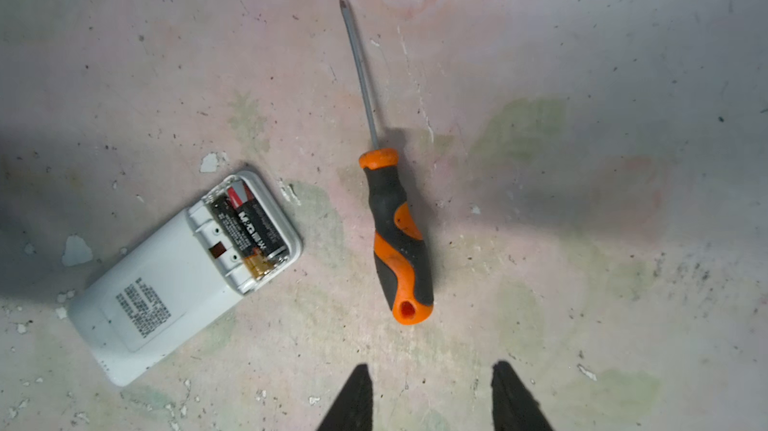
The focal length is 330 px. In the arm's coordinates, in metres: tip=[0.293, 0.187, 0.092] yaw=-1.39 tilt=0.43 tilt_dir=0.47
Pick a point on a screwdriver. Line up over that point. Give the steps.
Screwdriver: pixel (402, 261)
Going straight down, the gripper lands at: (444, 287)
Gap right in the image ≈ -0.017 m
Gap up in the image ≈ 0.018 m
Image right, in the arm's axes = (cos(yaw), sin(yaw)) = (cos(-1.39), sin(-1.39)) = (0.180, -0.984)
Image up, in the arm's axes = (-sin(yaw), cos(yaw)) = (0.984, 0.180)
Move = gap right × image right + gap up × image up = -0.017 × (0.180, -0.984) + 0.018 × (0.984, 0.180) = (0.015, 0.020) m
Goal = tip + move = (0.293, 0.187) + (0.015, 0.020) = (0.308, 0.207) m
Length of the move = √(0.015² + 0.020²) = 0.025 m
Already lined up (within 0.02 m)? 0.025 ≥ 0.02, so no
